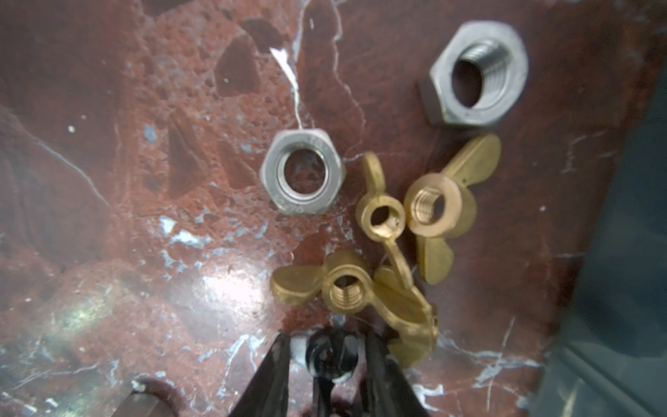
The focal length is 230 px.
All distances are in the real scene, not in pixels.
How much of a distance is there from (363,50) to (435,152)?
0.126 ft

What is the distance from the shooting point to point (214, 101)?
0.078 metres

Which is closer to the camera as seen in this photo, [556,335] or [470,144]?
[470,144]

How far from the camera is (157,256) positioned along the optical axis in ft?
0.295

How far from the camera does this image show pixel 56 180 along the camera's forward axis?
3.32 inches

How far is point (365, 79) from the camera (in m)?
0.075

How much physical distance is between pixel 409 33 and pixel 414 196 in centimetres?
4.7

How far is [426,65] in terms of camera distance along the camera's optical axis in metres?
0.074

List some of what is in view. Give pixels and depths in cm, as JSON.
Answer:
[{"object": "marble tabletop", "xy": [108, 181], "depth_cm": 8.4}]

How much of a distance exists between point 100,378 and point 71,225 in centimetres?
6.6

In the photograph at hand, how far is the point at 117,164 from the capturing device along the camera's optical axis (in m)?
0.083

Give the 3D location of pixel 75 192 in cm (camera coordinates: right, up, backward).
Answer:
(-9.0, 0.6, -8.5)

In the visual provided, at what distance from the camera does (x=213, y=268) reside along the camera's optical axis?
0.296 feet

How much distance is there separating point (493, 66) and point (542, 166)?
0.126 ft

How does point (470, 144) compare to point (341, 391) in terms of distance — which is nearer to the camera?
point (470, 144)

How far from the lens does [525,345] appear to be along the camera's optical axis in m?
0.096

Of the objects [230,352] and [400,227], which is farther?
[230,352]

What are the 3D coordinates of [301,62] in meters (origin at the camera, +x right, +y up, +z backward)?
(-0.007, 0.044, -0.075)
